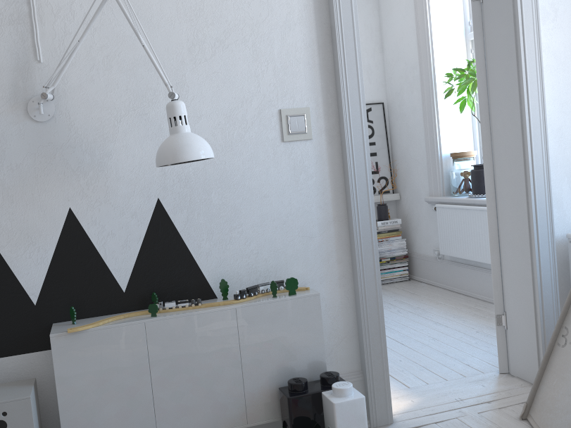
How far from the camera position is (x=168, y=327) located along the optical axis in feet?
7.20

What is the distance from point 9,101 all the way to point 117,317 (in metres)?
0.85

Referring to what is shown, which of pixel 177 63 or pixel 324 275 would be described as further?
pixel 324 275

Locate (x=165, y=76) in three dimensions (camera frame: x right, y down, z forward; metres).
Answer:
(-0.41, -0.47, 2.10)

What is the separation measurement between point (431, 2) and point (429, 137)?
1045mm

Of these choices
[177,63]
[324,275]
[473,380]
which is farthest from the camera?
[473,380]

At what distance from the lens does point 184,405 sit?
2224 millimetres

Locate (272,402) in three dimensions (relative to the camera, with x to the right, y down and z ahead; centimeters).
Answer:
(-5, 70, 232)

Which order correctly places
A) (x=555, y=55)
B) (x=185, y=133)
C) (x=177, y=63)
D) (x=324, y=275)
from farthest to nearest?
(x=555, y=55)
(x=324, y=275)
(x=177, y=63)
(x=185, y=133)

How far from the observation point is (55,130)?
87.2 inches

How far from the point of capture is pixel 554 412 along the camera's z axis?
7.89 ft

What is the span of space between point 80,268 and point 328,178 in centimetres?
102

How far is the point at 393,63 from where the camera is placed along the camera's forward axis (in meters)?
5.49

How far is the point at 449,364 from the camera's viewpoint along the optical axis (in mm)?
3287

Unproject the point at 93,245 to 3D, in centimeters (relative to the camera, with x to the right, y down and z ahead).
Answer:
(-70, 12, 227)

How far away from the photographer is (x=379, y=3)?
5.60m

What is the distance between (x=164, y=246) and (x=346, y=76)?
98 centimetres

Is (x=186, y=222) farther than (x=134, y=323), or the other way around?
(x=186, y=222)

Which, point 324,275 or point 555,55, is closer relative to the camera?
point 324,275

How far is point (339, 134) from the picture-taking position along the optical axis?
2541 millimetres

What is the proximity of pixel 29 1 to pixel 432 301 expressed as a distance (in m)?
3.50

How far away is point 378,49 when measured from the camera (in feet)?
18.5

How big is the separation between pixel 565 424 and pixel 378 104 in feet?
12.4
